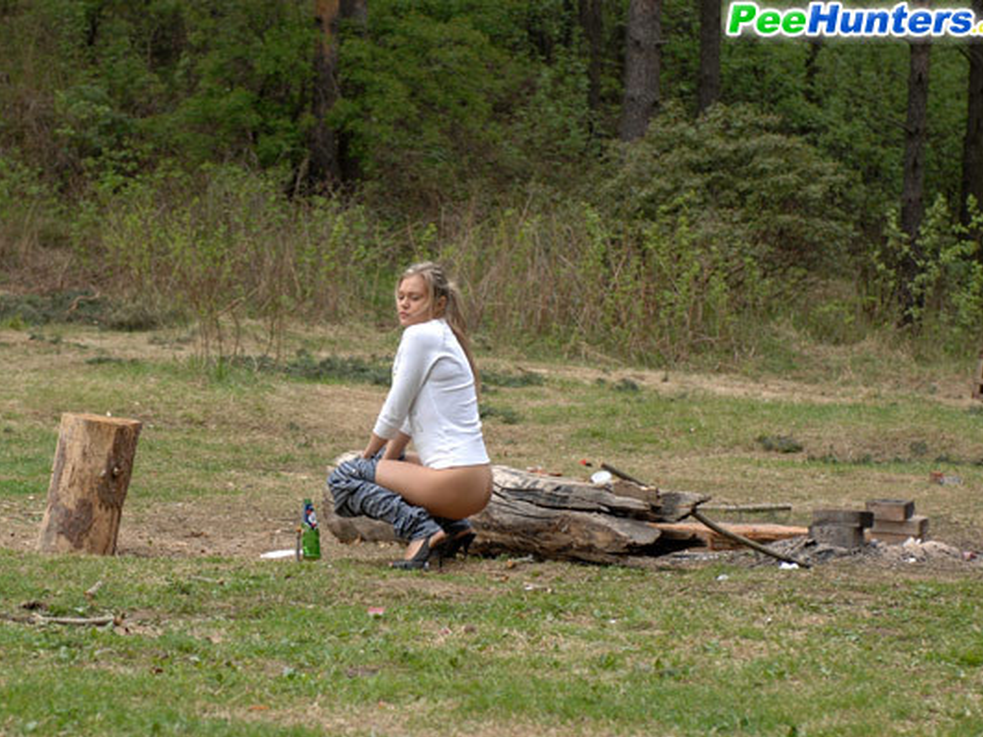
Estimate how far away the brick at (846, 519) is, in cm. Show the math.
Opposite edges: (812, 516), (873, 520)
Actual size: about 34.1 cm
Size in pixels = sqrt((873 - 812)^2 + (520 - 516)^2) = 61 px
Focal length: about 3160 px
Depth = focal length * actual size / size in pixels = 3160 * 34.1 / 61 = 1766.5 cm
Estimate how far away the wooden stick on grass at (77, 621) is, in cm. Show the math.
Opposite edges: (36, 621), (118, 621)
Actual size: about 32.4 cm
Size in pixels = 118 - 36 = 82 px
Depth = focal length * actual size / size in pixels = 3160 * 32.4 / 82 = 1248.6 cm
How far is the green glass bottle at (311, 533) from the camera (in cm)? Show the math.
Opposite edges: (309, 499), (309, 560)
Actual size: about 31.3 cm
Size in pixels = 560 - 499 = 61 px
Depth = focal length * actual size / size in pixels = 3160 * 31.3 / 61 = 1621.4 cm
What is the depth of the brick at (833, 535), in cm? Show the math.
Opposite edges: (809, 534), (864, 539)
Actual size: about 30.8 cm
Size in pixels = sqrt((864 - 809)^2 + (539 - 534)^2) = 55 px
Depth = focal length * actual size / size in pixels = 3160 * 30.8 / 55 = 1769.6 cm
